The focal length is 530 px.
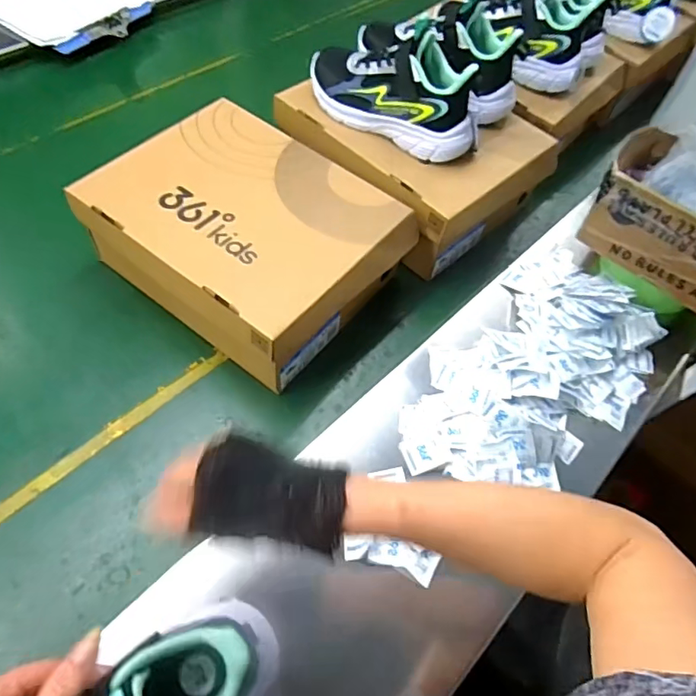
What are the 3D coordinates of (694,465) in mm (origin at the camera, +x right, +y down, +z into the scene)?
(671, 229, 1022)

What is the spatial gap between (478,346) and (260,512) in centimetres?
37.1

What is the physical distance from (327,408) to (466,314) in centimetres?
20.7

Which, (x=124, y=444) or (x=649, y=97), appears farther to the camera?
(x=649, y=97)

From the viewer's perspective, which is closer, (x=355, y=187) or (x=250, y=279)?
(x=250, y=279)

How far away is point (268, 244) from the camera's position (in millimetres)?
557

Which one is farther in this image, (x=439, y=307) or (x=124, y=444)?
(x=439, y=307)

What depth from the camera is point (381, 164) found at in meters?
0.651

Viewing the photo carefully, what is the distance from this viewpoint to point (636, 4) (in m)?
0.861

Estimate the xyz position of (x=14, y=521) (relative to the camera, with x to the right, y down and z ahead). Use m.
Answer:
(-0.311, 0.161, 0.487)

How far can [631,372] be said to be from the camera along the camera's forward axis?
62.4cm

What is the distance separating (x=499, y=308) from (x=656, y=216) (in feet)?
0.638

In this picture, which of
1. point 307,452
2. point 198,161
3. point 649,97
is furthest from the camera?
point 649,97

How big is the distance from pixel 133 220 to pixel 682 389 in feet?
2.220

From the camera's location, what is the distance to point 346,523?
12.17 inches

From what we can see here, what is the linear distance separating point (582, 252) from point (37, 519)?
27.95 inches

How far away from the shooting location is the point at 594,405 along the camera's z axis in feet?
1.929

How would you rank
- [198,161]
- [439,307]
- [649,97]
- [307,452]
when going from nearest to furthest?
[307,452], [198,161], [439,307], [649,97]

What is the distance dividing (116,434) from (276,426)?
166 millimetres

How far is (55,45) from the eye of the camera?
852 millimetres

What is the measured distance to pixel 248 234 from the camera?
1.832 ft

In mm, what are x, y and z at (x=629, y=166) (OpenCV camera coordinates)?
(366, -236, 695)

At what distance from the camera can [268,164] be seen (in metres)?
0.623
